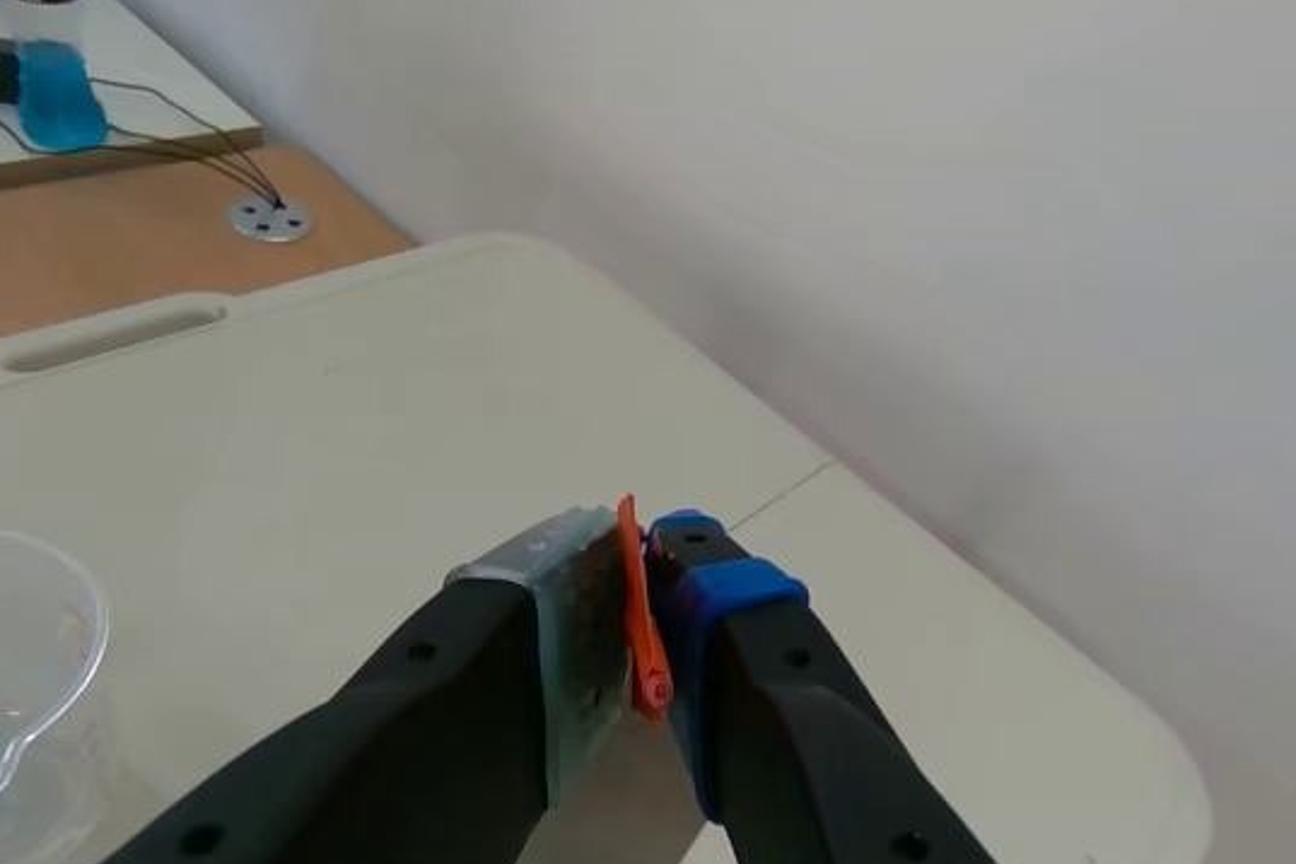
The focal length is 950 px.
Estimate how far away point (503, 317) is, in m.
0.55
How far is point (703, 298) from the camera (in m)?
0.75
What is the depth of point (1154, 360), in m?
0.56
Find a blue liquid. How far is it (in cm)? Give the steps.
Location: (63, 114)
Endpoints: (61, 45), (65, 149)
Apparent size = √((65 − 61)² + (149 − 45)²) = 104 px
Actual size ≈ 8.8 cm
Distance from the camera = focal length × actual size ÷ apparent size = 950 × 8.8 ÷ 104 = 80.4 cm
